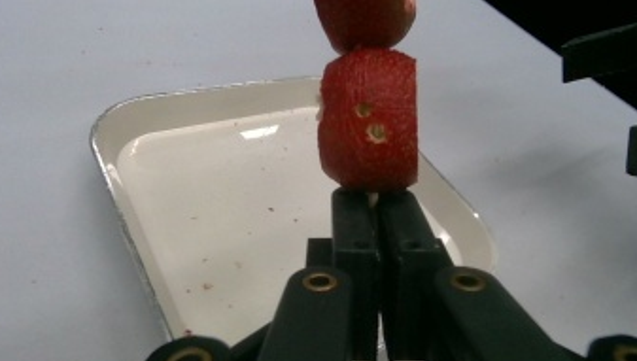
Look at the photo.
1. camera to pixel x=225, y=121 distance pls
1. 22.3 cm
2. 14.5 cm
1
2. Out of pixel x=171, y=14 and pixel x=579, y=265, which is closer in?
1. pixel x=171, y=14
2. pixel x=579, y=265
2
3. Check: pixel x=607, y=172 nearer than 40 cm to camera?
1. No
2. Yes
2
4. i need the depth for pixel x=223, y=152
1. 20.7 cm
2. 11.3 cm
1
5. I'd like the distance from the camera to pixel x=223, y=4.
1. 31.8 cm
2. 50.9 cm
1
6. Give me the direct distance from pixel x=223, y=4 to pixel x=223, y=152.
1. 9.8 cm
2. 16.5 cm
2
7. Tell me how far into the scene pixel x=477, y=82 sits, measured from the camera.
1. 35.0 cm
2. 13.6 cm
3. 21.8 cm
1
